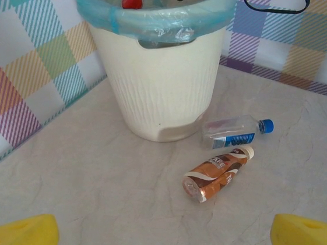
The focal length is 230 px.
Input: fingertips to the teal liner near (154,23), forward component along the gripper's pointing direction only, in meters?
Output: Around 0.27 meters forward.
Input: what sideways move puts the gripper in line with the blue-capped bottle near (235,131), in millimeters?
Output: It comes to 156 millimeters to the right.
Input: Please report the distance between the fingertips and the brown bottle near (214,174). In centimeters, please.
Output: About 33 centimeters from the brown bottle near (214,174).
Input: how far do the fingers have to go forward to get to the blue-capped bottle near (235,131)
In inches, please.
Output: About 15 inches.
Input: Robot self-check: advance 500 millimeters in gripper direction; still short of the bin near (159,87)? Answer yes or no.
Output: No.
